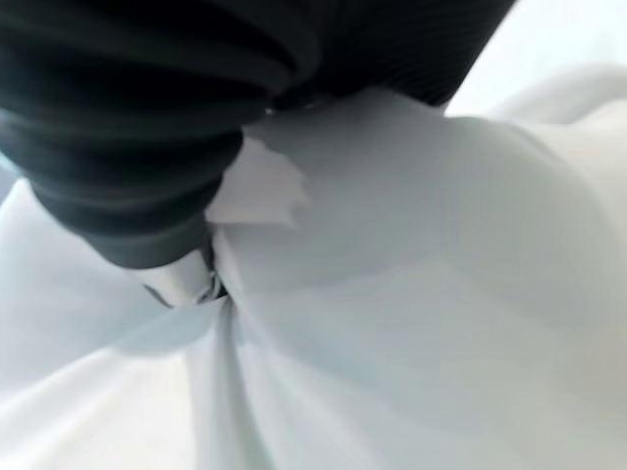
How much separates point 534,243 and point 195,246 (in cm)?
10.6

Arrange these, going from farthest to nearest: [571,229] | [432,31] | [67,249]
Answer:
[67,249]
[571,229]
[432,31]

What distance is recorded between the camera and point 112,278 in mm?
141

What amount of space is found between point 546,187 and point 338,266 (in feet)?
0.248

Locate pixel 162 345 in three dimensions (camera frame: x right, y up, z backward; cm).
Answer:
(-5.9, -4.3, -11.9)

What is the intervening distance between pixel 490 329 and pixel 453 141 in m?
0.061

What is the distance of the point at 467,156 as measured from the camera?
0.109 metres

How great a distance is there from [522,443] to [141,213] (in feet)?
0.362

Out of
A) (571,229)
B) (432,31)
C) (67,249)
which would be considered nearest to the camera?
(432,31)

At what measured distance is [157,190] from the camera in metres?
0.062

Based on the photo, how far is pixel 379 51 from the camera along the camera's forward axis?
8.5cm

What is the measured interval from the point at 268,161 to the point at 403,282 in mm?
63

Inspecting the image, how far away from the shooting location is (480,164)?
0.109m

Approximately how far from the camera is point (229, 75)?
53mm

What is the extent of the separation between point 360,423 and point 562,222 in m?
0.092

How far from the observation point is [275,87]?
6.4 cm

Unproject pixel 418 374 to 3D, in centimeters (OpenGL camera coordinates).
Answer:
(3.0, -4.0, -9.0)

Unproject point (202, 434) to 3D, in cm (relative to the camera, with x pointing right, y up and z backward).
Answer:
(-3.6, -6.5, -9.7)

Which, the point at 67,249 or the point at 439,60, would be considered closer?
the point at 439,60

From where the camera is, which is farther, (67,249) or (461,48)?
(67,249)

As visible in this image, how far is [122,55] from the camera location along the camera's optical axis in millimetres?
41

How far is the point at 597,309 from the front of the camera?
9.7cm
